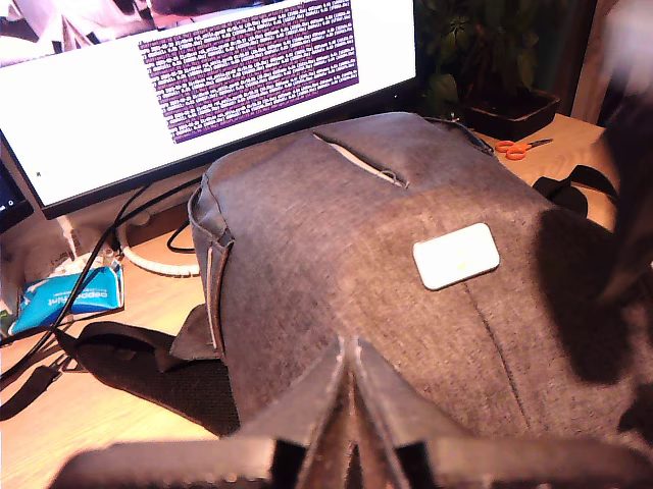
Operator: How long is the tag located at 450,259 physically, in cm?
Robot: Around 4.9 cm, longest side.
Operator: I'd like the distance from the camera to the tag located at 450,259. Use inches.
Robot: About 10.8 in from the camera.
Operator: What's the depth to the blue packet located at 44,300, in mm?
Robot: Roughly 524 mm.
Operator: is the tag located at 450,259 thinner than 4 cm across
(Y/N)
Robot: Y.
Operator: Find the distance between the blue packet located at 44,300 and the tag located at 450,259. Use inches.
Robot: Best guess: 18.6 in.
